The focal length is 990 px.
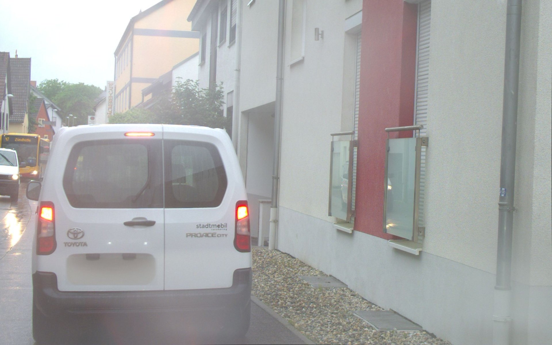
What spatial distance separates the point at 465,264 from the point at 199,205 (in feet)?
7.29

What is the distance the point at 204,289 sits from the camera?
25.3ft

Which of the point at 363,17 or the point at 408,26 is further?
the point at 363,17

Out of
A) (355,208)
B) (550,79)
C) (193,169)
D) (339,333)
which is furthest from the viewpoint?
(355,208)

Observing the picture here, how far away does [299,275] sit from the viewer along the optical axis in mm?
12946

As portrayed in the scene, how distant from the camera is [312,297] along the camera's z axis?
11.2 meters

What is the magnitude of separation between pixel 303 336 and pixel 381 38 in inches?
151

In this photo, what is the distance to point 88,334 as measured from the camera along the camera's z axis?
7.48 m

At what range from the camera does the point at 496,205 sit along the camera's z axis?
737 cm

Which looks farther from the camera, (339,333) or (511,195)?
(339,333)

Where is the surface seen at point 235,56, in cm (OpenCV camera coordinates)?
(-101, -290, 2561)

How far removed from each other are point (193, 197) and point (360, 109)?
16.5 feet

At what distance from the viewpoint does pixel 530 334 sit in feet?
22.1

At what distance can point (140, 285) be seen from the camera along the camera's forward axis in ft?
24.9

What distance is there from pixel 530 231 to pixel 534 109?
0.83m

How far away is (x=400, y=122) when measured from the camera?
10.0m

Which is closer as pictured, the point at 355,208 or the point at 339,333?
the point at 339,333

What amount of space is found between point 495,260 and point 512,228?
66 cm

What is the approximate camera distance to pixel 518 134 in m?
6.80

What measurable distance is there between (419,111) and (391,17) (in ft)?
4.16

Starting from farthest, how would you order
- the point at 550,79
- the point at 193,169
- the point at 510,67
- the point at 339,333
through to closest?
the point at 339,333
the point at 193,169
the point at 510,67
the point at 550,79

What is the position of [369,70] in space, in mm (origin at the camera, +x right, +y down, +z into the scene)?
(1089, -1127, 11301)

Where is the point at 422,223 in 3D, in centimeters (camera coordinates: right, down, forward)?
(133, 49, 879)
